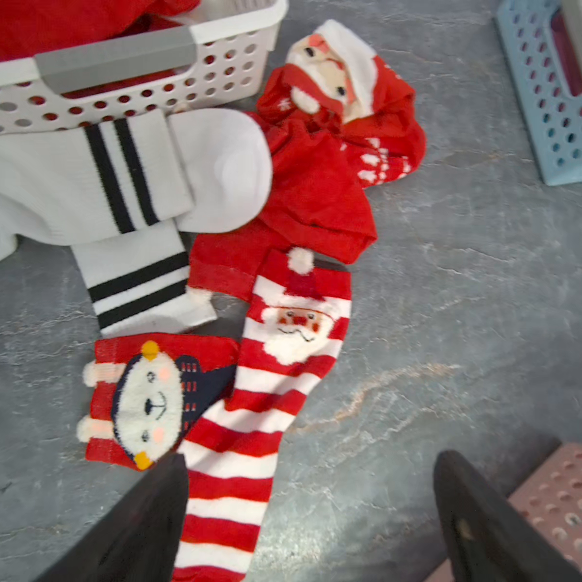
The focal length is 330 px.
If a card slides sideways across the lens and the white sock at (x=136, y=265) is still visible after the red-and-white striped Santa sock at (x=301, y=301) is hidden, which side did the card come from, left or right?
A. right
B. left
A
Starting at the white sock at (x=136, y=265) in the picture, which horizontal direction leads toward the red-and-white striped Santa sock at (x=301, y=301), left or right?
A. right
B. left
A
